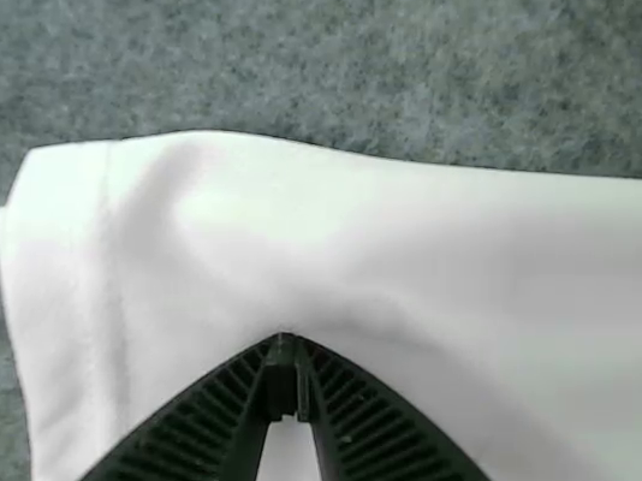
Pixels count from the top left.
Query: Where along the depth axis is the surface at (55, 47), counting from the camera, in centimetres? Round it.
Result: It's about 11 centimetres away.
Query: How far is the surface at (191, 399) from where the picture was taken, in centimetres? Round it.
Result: It's roughly 10 centimetres from the lens.
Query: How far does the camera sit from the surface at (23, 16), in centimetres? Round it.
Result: The surface at (23, 16) sits about 11 centimetres away.
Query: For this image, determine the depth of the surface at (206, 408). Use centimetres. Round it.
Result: 10 centimetres.
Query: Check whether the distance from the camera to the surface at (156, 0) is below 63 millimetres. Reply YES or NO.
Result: NO
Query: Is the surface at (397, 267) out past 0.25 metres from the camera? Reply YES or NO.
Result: NO
